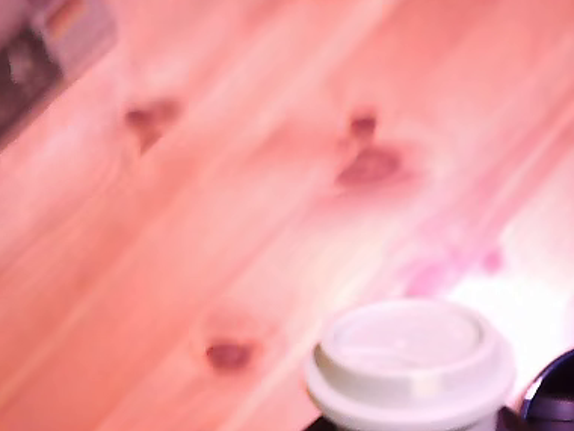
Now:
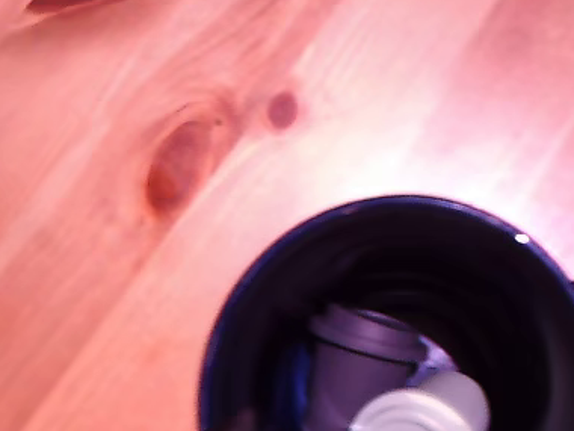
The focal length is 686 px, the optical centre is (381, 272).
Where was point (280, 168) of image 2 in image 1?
[489, 300]
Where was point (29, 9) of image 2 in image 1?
[334, 184]
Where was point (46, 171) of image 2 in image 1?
[340, 287]
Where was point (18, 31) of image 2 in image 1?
[327, 196]
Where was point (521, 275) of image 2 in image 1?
out of view
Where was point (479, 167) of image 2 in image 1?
out of view
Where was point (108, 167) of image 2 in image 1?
[379, 288]
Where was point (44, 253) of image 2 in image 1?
hidden
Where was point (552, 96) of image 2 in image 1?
out of view
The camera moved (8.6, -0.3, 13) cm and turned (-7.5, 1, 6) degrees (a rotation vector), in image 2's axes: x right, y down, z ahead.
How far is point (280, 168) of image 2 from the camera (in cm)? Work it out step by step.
Same point in image 1: (489, 300)
Lens distortion: small
Corrected for the turn = (489, 300) rotated by (7.5, -1, -6) degrees = (475, 199)
Shift in x = 475 - 280 = 195 px
Pixels from centre = 475 - 381 = 94 px
Depth = (focal length × move right - pixels from centre × move ahead) / shift = (686 × 8.6 - 94 × 13) / 195 = (5899.6 - 1222) / 195 = 4677.6 / 195 = 24.0 cm
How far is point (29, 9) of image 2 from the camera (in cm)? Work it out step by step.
Same point in image 1: (334, 184)
Lens distortion: small
Corrected for the turn = (334, 184) rotated by (7.5, -1, -6) degrees = (307, 97)
Shift in x = 307 - 29 = 278 px
Pixels from centre = 307 - 381 = -74 px
Depth = (focal length × move right - pixels from centre × move ahead) / shift = (686 × 8.6 - (-74) × 13) / 278 = (5899.6 - (-962)) / 278 = 6861.6 / 278 = 24.7 cm
